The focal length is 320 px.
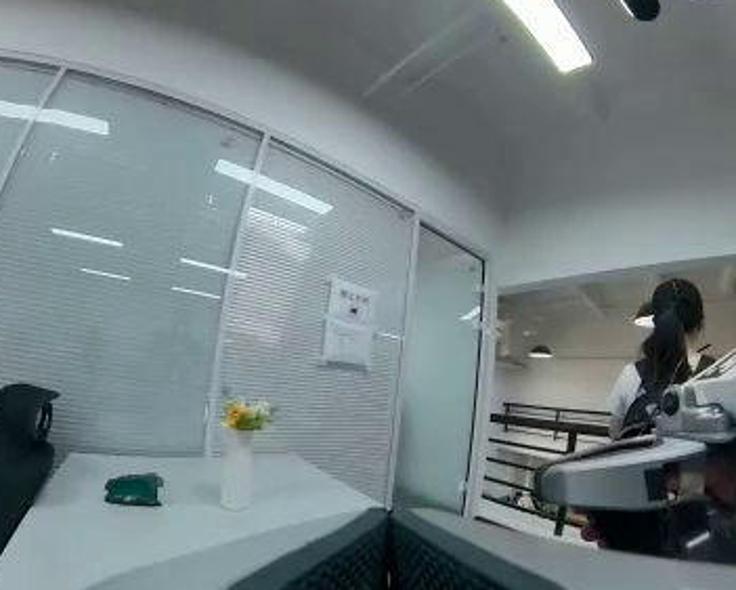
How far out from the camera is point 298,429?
1509 millimetres

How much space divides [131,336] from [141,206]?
574mm

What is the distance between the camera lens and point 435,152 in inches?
104.14

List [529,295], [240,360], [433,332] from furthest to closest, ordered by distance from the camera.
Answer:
1. [529,295]
2. [433,332]
3. [240,360]

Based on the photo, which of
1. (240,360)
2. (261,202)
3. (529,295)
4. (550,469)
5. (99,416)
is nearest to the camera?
(550,469)

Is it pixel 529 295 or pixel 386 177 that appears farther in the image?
pixel 529 295

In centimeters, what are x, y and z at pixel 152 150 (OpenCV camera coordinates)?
(-100.6, -71.5, 130.9)

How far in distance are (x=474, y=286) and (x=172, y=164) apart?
7.921 ft

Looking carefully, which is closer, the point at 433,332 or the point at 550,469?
the point at 550,469

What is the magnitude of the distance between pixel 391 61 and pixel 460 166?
1.101m

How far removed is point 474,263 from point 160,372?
8.435 ft

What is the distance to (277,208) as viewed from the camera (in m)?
1.669

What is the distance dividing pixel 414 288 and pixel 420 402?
0.817 meters

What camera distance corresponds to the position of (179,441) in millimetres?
1156

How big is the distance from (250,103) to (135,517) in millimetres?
1989

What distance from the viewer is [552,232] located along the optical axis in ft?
8.317

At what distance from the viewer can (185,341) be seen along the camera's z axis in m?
1.271

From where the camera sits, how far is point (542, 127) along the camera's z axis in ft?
8.923

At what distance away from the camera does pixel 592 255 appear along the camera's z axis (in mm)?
2157

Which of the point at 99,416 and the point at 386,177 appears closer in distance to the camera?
the point at 99,416

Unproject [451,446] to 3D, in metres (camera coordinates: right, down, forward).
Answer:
(0.682, 1.211, 2.289)

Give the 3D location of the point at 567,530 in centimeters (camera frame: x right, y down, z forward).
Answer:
(156.6, 177.1, 174.2)

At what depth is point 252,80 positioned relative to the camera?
1.715 m
